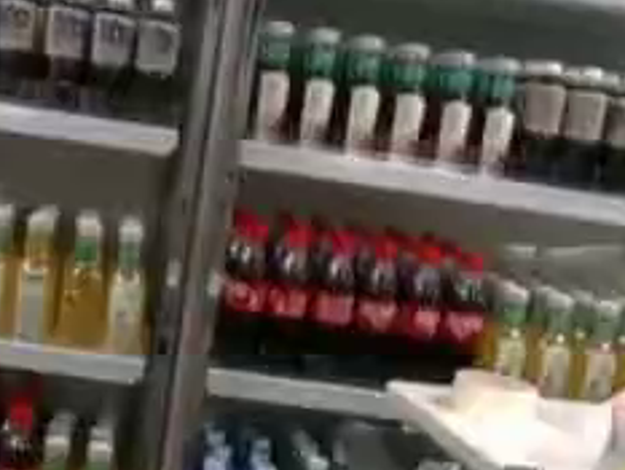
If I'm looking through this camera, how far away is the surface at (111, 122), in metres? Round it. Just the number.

1.3

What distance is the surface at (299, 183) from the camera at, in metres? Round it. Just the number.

1.6

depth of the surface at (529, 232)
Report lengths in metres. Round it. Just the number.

1.8

